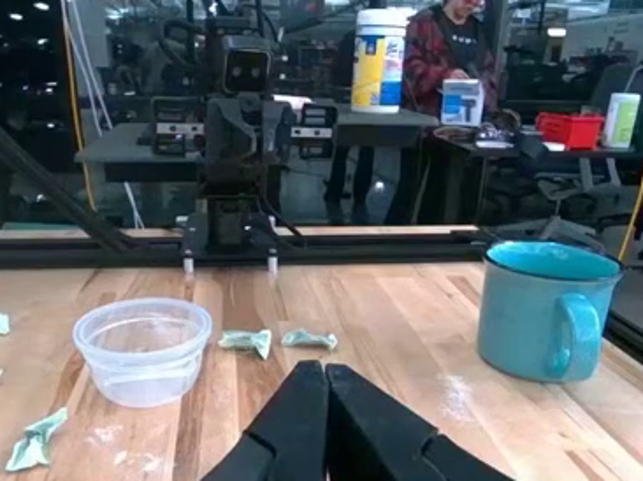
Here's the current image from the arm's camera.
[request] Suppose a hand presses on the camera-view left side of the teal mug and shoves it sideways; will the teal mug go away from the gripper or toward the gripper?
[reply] away from the gripper
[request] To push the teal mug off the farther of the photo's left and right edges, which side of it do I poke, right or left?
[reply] right
